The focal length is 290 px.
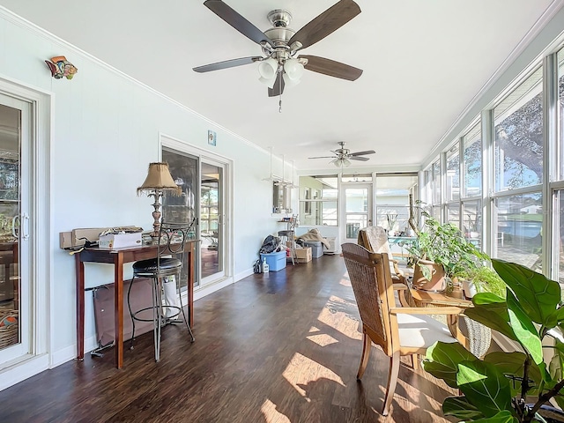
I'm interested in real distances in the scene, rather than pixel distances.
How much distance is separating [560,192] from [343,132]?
3.24 meters

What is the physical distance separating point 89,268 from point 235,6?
2.33 meters

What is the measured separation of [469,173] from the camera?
393 cm

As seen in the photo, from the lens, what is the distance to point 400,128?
15.1 feet

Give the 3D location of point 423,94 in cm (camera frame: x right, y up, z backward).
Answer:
(159, 131, -329)

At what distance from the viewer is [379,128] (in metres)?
4.62

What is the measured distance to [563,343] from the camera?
0.73 metres

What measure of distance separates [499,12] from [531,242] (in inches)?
68.0

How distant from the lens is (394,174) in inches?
328

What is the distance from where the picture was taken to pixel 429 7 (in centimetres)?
186

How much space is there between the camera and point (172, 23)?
2029 millimetres

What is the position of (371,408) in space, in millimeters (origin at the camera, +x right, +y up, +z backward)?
(529, -1164, -1728)

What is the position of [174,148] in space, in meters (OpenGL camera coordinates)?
(-1.33, 0.78, -3.63)

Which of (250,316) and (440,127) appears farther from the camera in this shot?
(440,127)

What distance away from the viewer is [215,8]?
5.01 ft

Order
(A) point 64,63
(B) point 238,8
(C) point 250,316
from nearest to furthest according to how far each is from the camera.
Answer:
(B) point 238,8 < (A) point 64,63 < (C) point 250,316

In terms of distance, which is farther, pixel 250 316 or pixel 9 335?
pixel 250 316

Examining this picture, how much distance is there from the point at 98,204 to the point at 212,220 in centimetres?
216

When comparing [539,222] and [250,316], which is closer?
[539,222]

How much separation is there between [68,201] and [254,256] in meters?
3.81

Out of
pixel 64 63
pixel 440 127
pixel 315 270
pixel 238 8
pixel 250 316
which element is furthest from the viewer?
pixel 315 270

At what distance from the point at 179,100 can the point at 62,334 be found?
2604 mm

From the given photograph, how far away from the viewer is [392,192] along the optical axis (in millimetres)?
8438
